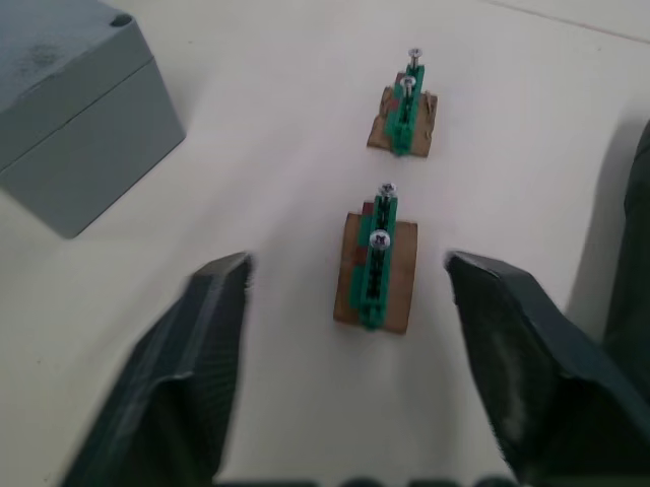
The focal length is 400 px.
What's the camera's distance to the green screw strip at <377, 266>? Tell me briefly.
The camera is separated from the green screw strip at <377, 266> by 123 mm.
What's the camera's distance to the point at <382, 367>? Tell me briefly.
The camera is separated from the point at <382, 367> by 122 mm.
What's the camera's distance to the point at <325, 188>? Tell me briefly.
The camera is separated from the point at <325, 188> by 162 mm.
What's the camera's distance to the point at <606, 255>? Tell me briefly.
The camera is separated from the point at <606, 255> by 140 mm.
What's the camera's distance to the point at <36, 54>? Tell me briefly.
The camera is separated from the point at <36, 54> by 126 mm.
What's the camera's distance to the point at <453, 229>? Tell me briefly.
The camera is separated from the point at <453, 229> by 147 mm.
